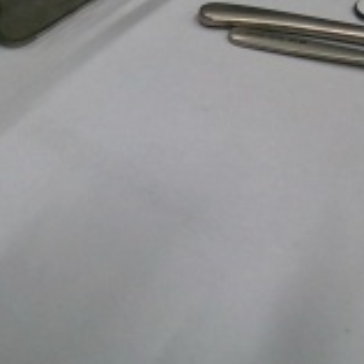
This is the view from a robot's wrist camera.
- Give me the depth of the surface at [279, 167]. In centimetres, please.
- 20.0cm
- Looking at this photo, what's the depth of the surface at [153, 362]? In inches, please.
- 5.8in
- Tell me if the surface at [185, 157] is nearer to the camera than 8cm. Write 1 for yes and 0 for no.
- 0
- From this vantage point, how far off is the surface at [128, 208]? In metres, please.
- 0.182m
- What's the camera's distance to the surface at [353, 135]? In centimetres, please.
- 21.4cm
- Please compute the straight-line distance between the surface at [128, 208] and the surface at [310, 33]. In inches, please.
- 5.5in
